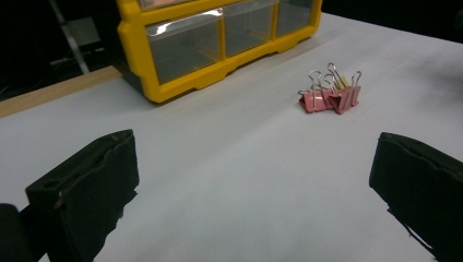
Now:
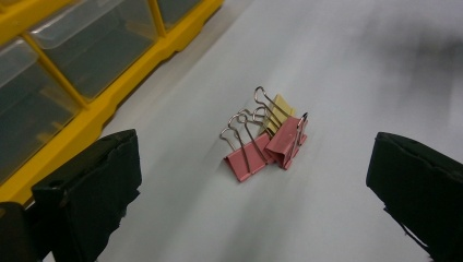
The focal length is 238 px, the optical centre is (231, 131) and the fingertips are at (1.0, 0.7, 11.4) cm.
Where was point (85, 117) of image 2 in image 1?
[221, 64]
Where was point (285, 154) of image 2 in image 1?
[342, 97]
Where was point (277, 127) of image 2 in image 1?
[339, 89]
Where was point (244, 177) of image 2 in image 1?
[311, 109]
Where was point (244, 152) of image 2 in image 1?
[314, 95]
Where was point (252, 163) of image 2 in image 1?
[318, 104]
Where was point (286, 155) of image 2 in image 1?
[343, 99]
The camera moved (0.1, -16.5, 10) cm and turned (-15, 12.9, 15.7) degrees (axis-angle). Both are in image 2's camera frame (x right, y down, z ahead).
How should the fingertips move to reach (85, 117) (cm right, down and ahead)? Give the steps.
Same point in image 1: (221, 64)
Lens distortion: small
Corrected for the turn = (221, 64) rotated by (15, -12.9, -15.7) degrees = (131, -1)
Shift in y = -1 − 117 = -118 px
Pixels from centre = -1 − 131 = -132 px
Depth = (focal length × move down − pixels from centre × move ahead) / shift = (238 × (-16.5) − (-132) × 10) / (-118) = (-3927 − (-1320)) / (-118) = -2607 / (-118) = 22.1 cm
Right of the camera = (x − centre x) × depth / focal length = (85 − 231) × 22.1 / 238 = -13.6 cm
Down from the camera = (y − centre y) × depth / focal length = (117 − 131) × 22.1 / 238 = -1.3 cm
Offset = (right, down, depth) − fingertips = (-13.6, -1.3, 22.1) − (1.0, 0.7, 11.4) = (-14.6, -2.0, 10.7) cm
Between the fingers? no
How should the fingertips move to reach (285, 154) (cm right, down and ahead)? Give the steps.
Same point in image 1: (342, 97)
Lens distortion: small
Corrected for the turn = (342, 97) rotated by (15, -12.9, -15.7) degrees = (267, 12)
Shift in y = 12 − 154 = -142 px
Pixels from centre = 12 − 131 = -119 px
Depth = (focal length × move down − pixels from centre × move ahead) / shift = (238 × (-16.5) − (-119) × 10) / (-142) = (-3927 − (-1190)) / (-142) = -2737 / (-142) = 19.3 cm
Right of the camera = (x − centre x) × depth / focal length = (285 − 231) × 19.3 / 238 = 4.4 cm
Down from the camera = (y − centre y) × depth / focal length = (154 − 131) × 19.3 / 238 = 1.9 cm
Offset = (right, down, depth) − fingertips = (4.4, 1.9, 19.3) − (1.0, 0.7, 11.4) = (3.4, 1.2, 7.9) cm
Between the fingers? no
